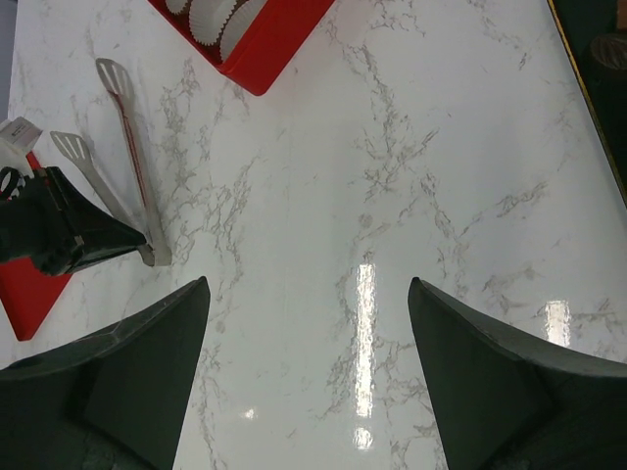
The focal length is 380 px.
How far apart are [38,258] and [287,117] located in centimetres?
28.7

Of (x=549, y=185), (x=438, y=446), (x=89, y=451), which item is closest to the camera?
(x=89, y=451)

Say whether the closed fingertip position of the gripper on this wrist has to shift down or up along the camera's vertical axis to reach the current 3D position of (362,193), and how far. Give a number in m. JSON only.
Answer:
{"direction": "up", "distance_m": 0.059}

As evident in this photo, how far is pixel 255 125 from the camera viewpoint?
0.407 meters

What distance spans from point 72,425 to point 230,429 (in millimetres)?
370

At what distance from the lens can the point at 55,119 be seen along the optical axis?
0.592m

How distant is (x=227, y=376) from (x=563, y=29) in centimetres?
41.5

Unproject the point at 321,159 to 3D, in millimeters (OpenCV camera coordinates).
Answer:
(10, -74, 367)

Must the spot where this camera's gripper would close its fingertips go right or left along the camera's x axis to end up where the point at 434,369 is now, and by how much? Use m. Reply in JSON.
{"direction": "right", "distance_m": 0.041}

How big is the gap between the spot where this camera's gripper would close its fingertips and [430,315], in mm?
48

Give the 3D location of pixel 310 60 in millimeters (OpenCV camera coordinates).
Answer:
(-2, -176, 381)

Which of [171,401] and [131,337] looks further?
[171,401]

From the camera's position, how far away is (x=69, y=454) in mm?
68

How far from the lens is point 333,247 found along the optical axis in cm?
35.4

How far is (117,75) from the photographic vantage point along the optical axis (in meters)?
0.526

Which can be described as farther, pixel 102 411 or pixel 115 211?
pixel 115 211

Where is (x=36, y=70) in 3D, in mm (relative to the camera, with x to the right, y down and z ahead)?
(-456, -274, 629)

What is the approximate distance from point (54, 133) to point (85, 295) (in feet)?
0.859

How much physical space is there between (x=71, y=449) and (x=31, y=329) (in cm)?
64.5

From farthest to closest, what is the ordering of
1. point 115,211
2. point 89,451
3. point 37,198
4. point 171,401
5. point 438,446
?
point 115,211
point 37,198
point 438,446
point 171,401
point 89,451

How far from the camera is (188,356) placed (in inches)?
4.94

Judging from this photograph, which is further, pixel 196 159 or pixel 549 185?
pixel 196 159

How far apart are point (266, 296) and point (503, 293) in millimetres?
213

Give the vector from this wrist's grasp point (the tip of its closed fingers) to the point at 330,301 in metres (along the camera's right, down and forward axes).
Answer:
(0.019, 0.039, 0.202)

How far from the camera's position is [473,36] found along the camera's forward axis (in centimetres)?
31.0

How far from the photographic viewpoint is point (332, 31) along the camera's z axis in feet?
1.219

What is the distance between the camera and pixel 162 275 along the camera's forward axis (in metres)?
0.455
